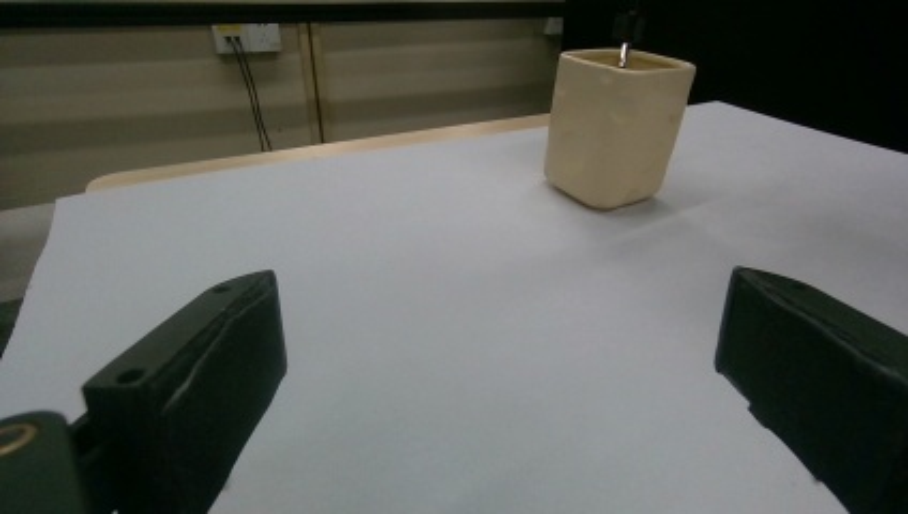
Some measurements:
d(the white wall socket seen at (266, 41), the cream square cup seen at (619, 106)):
125.7cm.
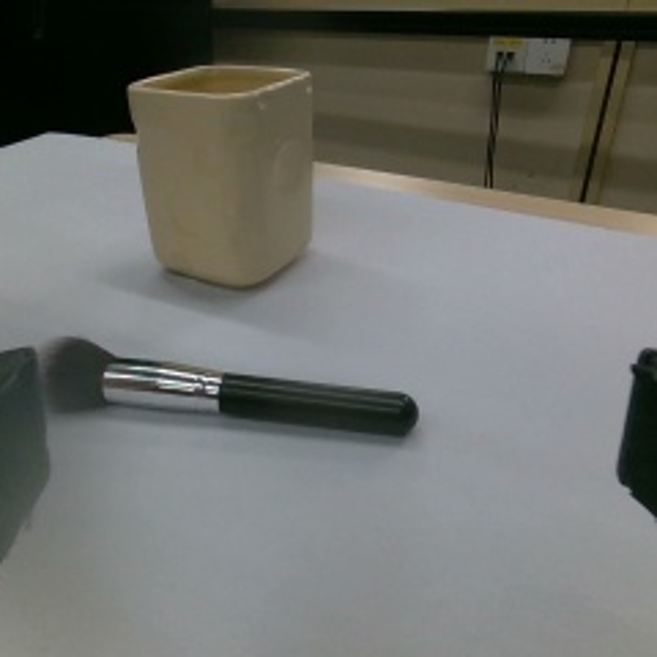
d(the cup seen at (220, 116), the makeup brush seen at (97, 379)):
13.9cm.
